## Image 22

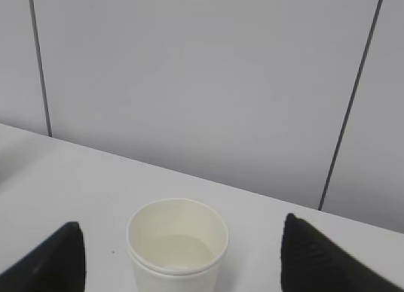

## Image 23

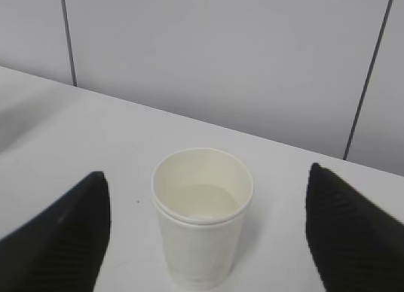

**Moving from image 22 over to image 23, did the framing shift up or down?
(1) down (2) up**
(1) down

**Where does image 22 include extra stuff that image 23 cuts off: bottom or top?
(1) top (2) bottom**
(1) top

